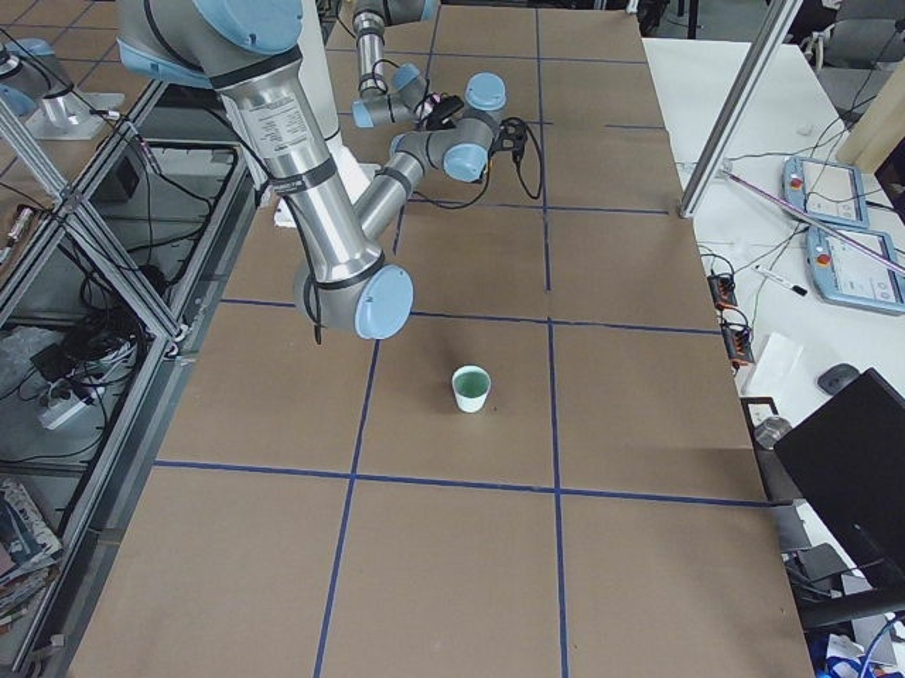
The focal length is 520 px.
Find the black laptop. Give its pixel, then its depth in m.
(847, 462), 0.830 m
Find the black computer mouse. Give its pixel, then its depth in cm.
(837, 376), 122.2 cm
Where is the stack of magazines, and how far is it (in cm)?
(30, 550), 152.3 cm
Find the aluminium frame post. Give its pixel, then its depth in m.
(778, 24), 1.016 m
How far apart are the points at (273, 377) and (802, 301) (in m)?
1.372
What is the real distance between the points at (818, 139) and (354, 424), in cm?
184.3
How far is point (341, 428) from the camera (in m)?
1.082
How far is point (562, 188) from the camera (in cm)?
151.1
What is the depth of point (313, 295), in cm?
83.2
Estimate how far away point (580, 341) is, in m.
1.206
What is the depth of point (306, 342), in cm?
120.0
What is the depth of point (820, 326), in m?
1.357
